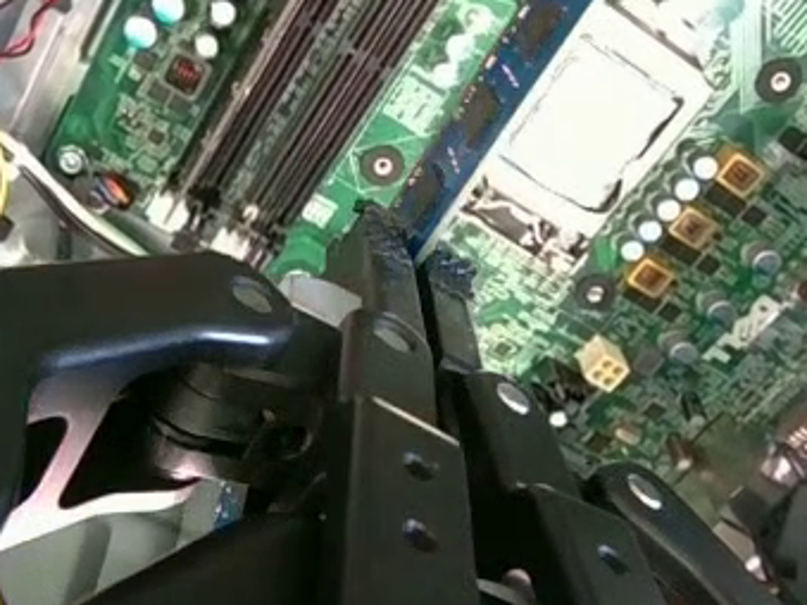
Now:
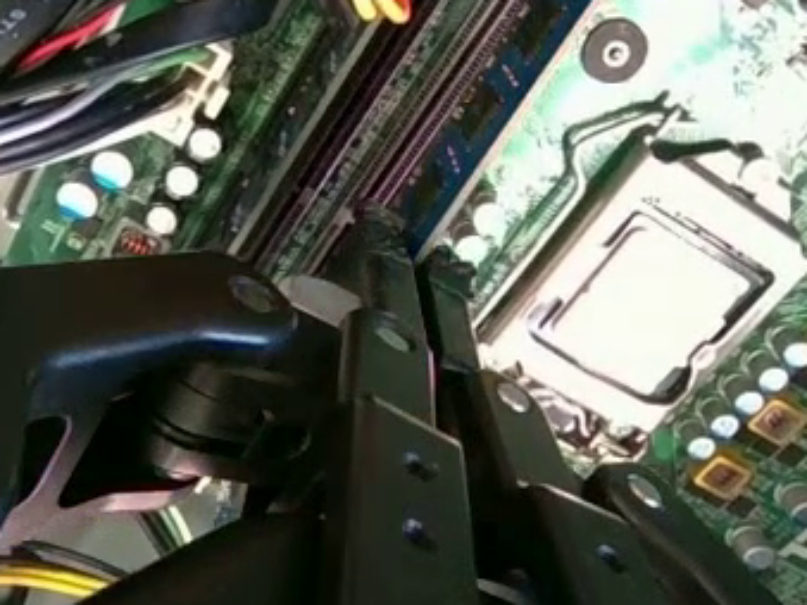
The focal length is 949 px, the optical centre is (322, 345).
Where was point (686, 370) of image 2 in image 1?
[618, 183]
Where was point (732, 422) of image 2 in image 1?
[655, 228]
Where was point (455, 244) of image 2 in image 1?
[431, 72]
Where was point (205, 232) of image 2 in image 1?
[237, 64]
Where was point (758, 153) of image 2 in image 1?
[668, 0]
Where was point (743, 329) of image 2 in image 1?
[662, 151]
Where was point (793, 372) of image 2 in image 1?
[703, 185]
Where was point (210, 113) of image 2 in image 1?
out of view
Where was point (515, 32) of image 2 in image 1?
out of view
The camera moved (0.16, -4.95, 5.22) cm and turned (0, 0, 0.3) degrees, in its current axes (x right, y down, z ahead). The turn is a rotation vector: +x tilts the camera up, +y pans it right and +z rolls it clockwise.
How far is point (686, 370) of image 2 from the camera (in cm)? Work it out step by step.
Match in image 1: (618, 183)
Lens distortion: small
Corrected for the turn = (618, 183) rotated by (0, 0, -0.3) degrees = (617, 181)
Disparity in y = 181 − 370 = -189 px
Pixels from centre = 181 − 345 = -164 px
Depth = (focal length × move down − pixels from centre × move ahead) / disparity = (949 × (-4.95) − (-164) × 5.22) / (-189) = (-4697.55 − (-856.08)) / (-189) = -3841.47 / (-189) = 20.3 cm
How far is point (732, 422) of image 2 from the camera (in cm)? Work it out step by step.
Match in image 1: (655, 228)
Lens distortion: small
Corrected for the turn = (655, 228) rotated by (0, 0, -0.3) degrees = (654, 226)
Disparity in y = 226 − 422 = -196 px
Pixels from centre = 226 − 345 = -119 px
Depth = (focal length × move down − pixels from centre × move ahead) / disparity = (949 × (-4.95) − (-119) × 5.22) / (-196) = (-4697.55 − (-621.18)) / (-196) = -4076.37 / (-196) = 20.8 cm
